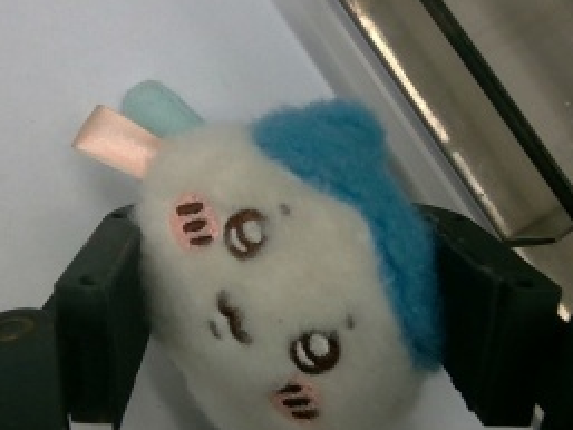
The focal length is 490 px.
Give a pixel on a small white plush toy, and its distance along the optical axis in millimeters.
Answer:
(270, 266), 65 millimeters

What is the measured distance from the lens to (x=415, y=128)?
12.0 centimetres

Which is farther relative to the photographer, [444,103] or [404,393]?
[444,103]

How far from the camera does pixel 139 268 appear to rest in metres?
0.07

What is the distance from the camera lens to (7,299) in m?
0.10

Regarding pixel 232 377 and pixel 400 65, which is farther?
pixel 400 65

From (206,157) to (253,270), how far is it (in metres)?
0.02

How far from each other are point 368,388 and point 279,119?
4.2cm

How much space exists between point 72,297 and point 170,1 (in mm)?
85

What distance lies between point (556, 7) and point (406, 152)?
0.05 metres

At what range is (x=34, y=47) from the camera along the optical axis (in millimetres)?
111

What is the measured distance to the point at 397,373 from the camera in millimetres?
67

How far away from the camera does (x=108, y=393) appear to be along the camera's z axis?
2.52 inches

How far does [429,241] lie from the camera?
0.07m

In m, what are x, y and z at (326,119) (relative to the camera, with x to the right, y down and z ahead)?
(0.006, -0.015, 0.076)

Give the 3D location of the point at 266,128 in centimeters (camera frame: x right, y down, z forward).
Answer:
(-0.3, -1.3, 7.5)

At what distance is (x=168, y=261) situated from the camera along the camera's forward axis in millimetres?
70
